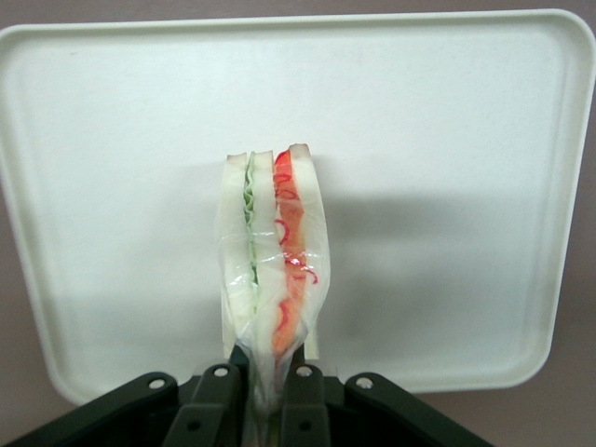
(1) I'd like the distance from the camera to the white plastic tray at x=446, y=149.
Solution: Roughly 9.5 inches
